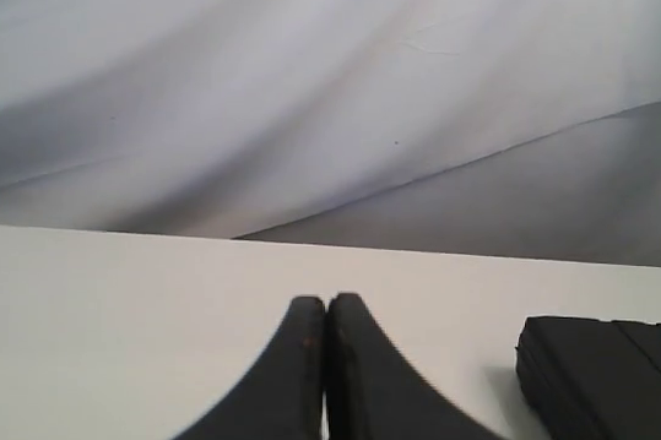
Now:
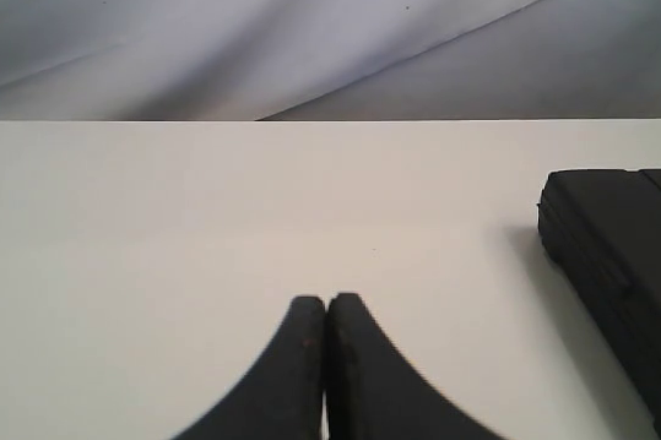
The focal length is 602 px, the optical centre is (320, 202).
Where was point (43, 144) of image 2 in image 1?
[36, 250]
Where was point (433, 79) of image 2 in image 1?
[418, 208]
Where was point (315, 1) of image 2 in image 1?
[311, 131]
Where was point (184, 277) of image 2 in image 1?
[163, 401]
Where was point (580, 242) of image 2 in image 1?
[557, 391]
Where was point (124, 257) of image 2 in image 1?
[104, 376]
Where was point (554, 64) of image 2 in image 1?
[533, 203]
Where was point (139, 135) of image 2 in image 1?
[131, 247]
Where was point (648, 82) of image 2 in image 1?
[621, 227]
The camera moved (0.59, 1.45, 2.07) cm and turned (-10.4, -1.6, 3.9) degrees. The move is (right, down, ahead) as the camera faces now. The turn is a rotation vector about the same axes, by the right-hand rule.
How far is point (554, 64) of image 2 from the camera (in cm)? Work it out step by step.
In image 1: (533, 203)
Lens distortion: small
Corrected for the turn = (533, 203) rotated by (10.4, 1.6, -3.9) degrees = (552, 76)
Disparity in y = 76 - 64 = 12 px
Pixels from centre = 76 - 202 = -126 px
Depth = (focal length * move down - pixels from centre * move ahead) / disparity = (602 * 1.45 - (-126) * 2.07) / 12 = (872.9 - (-260.82)) / 12 = 1133.72 / 12 = 94.5 cm
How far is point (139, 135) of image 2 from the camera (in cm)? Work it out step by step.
In image 1: (131, 247)
Lens distortion: small
Corrected for the turn = (131, 247) rotated by (10.4, 1.6, -3.9) degrees = (149, 150)
Disparity in y = 150 - 135 = 15 px
Pixels from centre = 150 - 202 = -52 px
Depth = (focal length * move down - pixels from centre * move ahead) / disparity = (602 * 1.45 - (-52) * 2.07) / 15 = (872.9 - (-107.64)) / 15 = 980.54 / 15 = 65.4 cm
